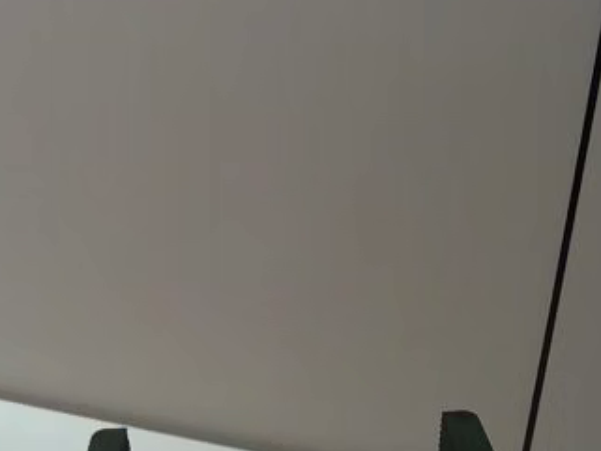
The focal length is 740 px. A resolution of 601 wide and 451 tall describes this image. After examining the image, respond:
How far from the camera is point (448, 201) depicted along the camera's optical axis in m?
0.386

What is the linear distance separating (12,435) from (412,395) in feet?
0.855

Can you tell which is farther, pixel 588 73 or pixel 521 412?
pixel 521 412

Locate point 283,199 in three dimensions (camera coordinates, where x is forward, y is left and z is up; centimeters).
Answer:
(41.2, 1.0, 1.4)

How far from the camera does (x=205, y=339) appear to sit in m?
0.459

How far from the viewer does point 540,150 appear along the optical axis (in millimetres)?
365

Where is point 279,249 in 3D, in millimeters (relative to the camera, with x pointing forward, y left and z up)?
(424, 12, -14)

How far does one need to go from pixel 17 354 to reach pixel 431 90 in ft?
1.101

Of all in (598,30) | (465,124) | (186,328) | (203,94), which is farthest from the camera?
(186,328)

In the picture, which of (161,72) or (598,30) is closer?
(598,30)

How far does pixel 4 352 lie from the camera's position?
1.673 feet

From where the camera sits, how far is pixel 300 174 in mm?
404

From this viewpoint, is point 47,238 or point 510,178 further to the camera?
point 47,238

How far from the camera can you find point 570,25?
13.47 inches

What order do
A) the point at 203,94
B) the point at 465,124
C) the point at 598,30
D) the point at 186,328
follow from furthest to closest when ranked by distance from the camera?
the point at 186,328 → the point at 203,94 → the point at 465,124 → the point at 598,30

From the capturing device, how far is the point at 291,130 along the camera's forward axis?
0.397 m

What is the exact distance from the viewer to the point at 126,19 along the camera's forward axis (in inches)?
15.76

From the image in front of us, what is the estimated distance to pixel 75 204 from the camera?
0.451m

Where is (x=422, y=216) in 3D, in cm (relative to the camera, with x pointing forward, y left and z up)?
(39.3, -6.4, 0.5)

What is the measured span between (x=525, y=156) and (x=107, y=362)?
0.971 feet

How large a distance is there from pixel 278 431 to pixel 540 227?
0.209 meters

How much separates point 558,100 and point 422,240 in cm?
9.8

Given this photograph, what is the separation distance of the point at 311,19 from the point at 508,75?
100 millimetres
